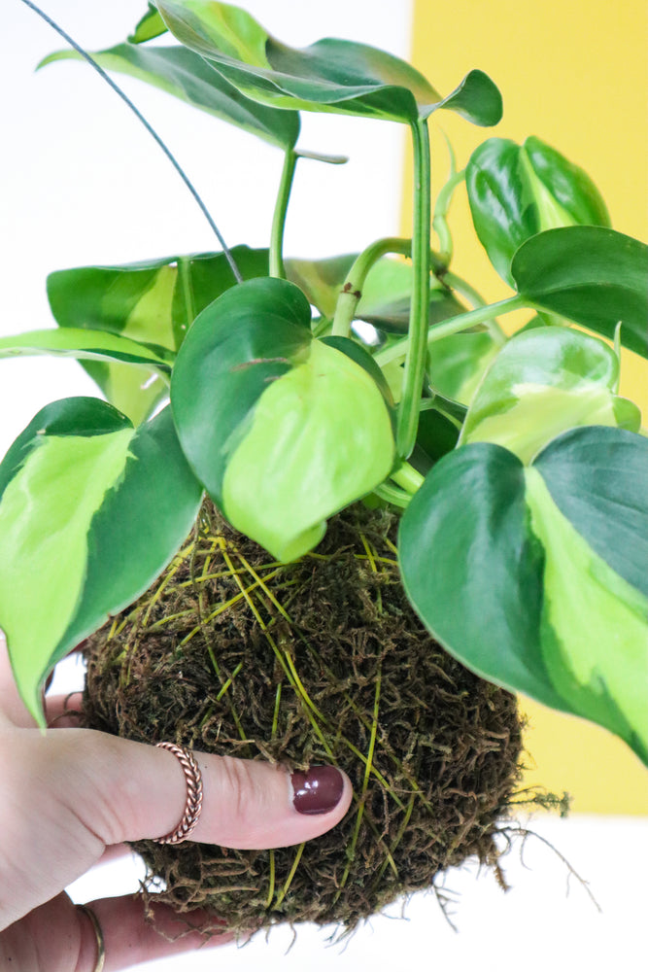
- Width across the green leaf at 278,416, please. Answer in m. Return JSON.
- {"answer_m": 0.049}
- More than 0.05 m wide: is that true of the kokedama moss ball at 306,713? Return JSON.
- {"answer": true}
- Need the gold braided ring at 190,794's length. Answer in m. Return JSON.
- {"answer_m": 0.021}
